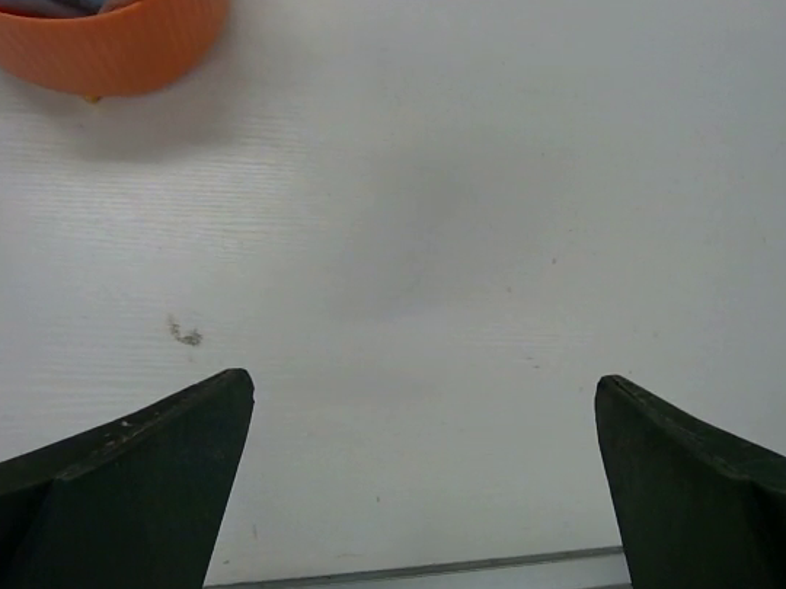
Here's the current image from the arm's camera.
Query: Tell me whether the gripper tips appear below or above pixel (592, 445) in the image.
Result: above
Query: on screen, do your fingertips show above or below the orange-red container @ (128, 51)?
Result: below
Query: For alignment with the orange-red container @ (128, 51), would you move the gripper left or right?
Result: left
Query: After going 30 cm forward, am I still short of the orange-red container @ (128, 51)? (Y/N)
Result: N
